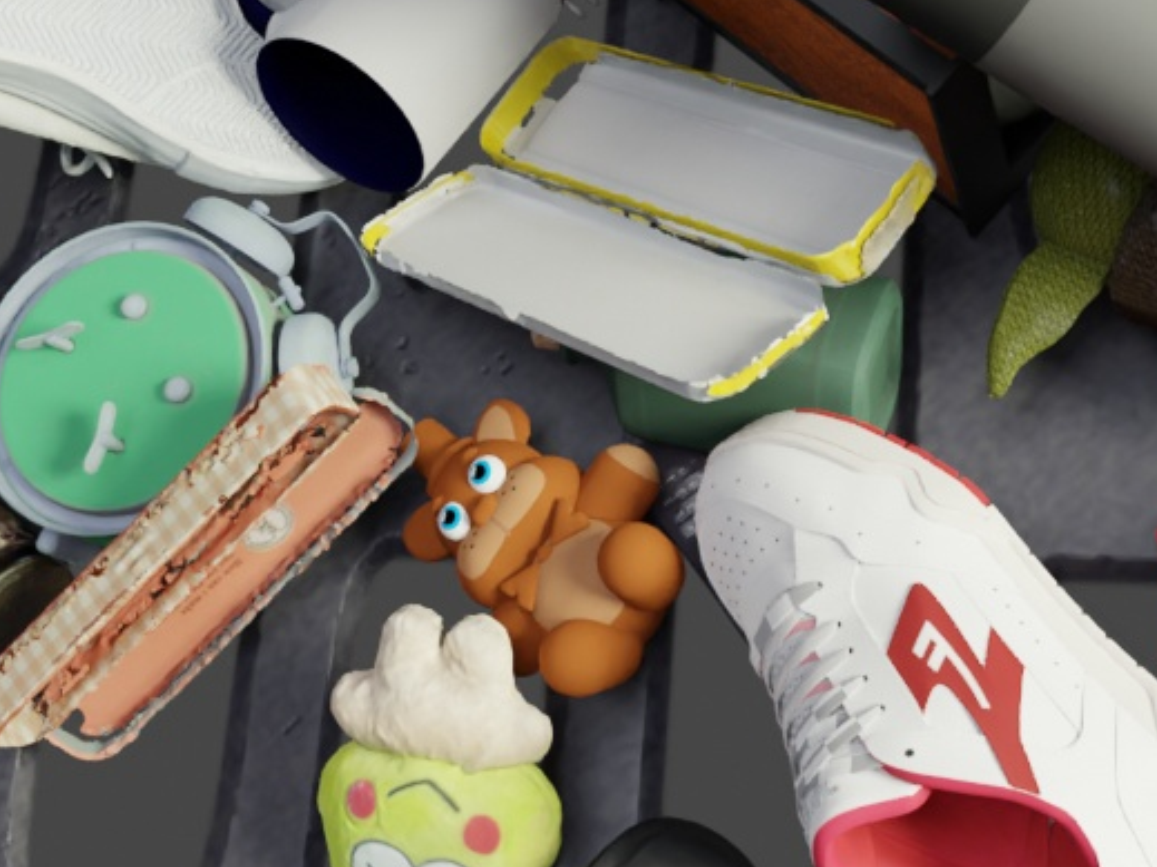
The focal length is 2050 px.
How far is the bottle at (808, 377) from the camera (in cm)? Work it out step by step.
Opposite edges: (622, 429), (904, 321)
Real size ≈ 10.9 cm
Size in the image = sqrt((904 - 622)^2 + (429 - 321)^2) = 302 px
Depth = focal length * real size / size in the image = 2050 * 10.9 / 302 = 74.0 cm
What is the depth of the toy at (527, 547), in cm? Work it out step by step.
Opposite edges: (520, 407), (520, 676)
Real size ≈ 9.7 cm
Size in the image = 676 - 407 = 269 px
Depth = focal length * real size / size in the image = 2050 * 9.7 / 269 = 73.9 cm
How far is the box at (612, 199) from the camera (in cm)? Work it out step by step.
Opposite edges: (363, 242), (933, 170)
Real size ≈ 20.8 cm
Size in the image = sqrt((933 - 363)^2 + (242 - 170)^2) = 575 px
Depth = focal length * real size / size in the image = 2050 * 20.8 / 575 = 74.2 cm
